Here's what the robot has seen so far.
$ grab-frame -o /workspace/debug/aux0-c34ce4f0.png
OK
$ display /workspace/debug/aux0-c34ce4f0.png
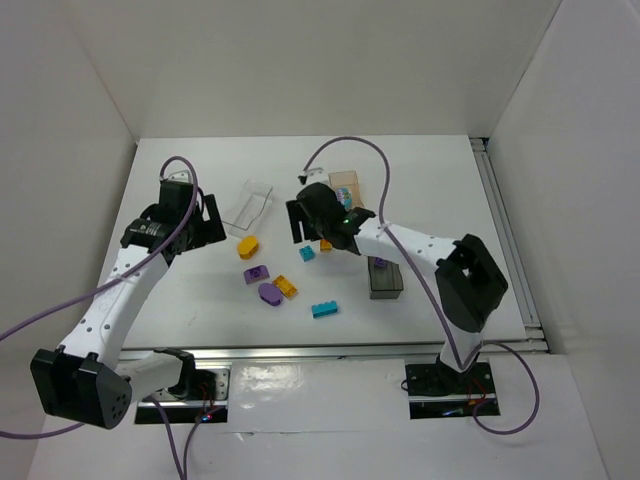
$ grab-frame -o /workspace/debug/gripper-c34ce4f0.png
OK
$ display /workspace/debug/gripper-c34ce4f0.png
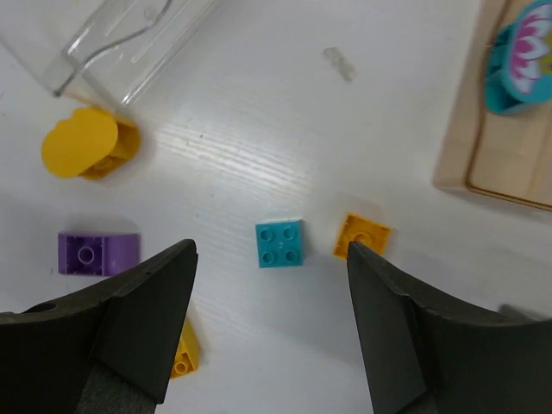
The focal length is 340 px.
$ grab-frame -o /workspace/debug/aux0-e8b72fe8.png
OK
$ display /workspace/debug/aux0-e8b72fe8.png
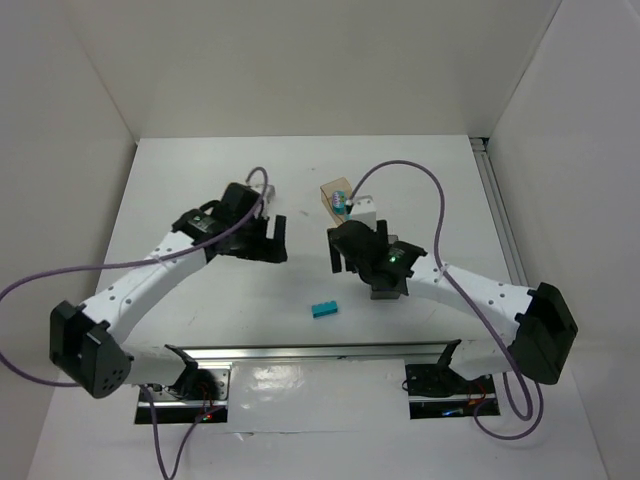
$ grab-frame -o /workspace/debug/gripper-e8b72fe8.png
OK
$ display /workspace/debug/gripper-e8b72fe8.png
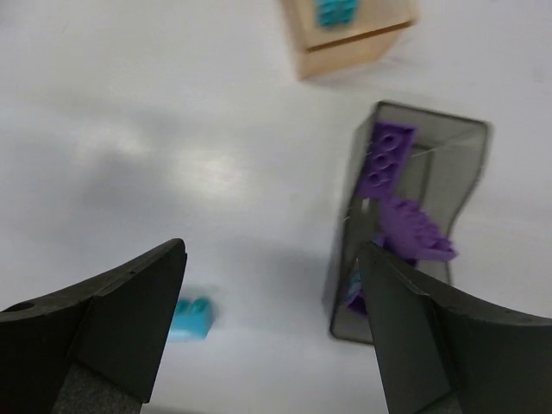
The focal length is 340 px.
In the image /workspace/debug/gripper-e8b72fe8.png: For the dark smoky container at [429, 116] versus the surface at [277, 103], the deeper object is the surface at [277, 103].
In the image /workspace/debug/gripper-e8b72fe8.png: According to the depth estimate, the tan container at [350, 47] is 0.233 m from the camera.
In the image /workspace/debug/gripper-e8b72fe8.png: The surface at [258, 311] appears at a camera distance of 0.284 m.
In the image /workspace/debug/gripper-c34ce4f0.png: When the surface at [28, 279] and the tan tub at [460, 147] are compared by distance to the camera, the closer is the tan tub at [460, 147].
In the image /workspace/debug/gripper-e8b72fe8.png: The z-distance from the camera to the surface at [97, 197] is 0.279 m.
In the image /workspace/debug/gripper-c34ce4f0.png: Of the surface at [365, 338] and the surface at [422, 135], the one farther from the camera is the surface at [422, 135].
